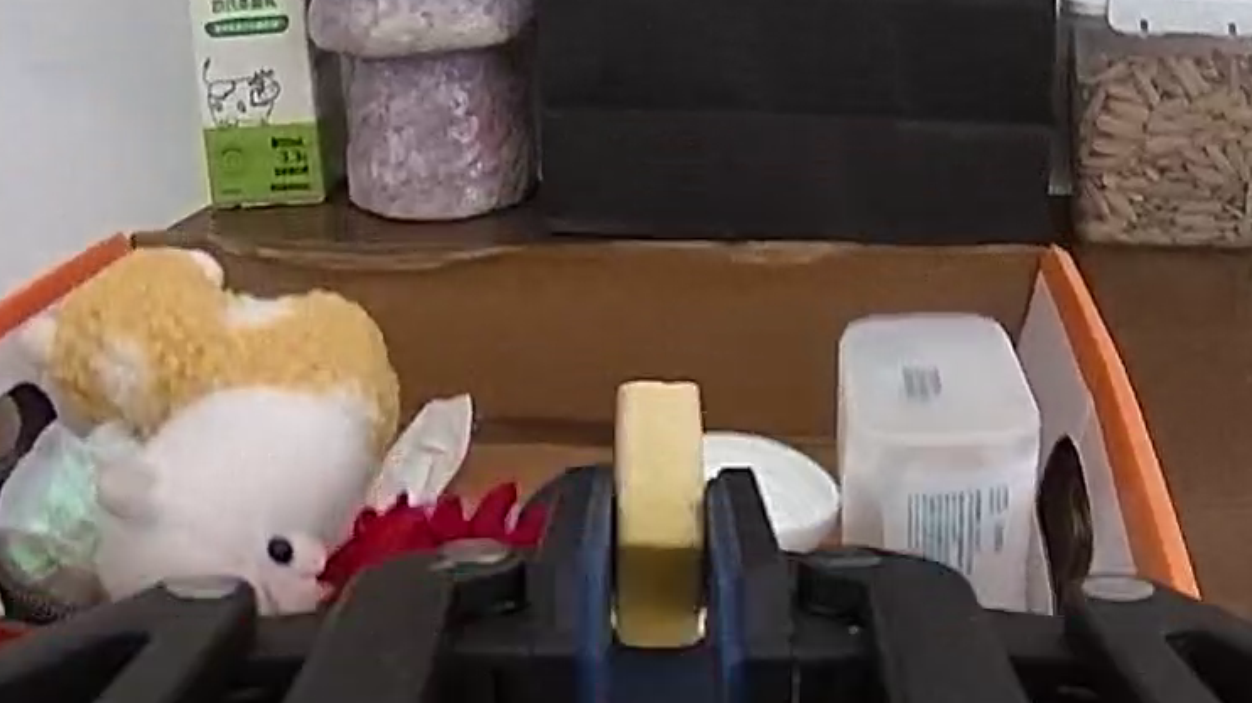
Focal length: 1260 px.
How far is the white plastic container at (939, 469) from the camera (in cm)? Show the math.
True size ≈ 4.1 cm
Edge pixels: (839, 466), (1038, 458)
Size in the image = √((1038 - 839)² + (466 - 458)²) = 199 px
Distance from the camera = focal length · true size / size in the image = 1260 · 4.1 / 199 = 26.0 cm
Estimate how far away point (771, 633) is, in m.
0.090
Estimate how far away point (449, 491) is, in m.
0.388
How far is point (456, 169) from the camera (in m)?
0.668
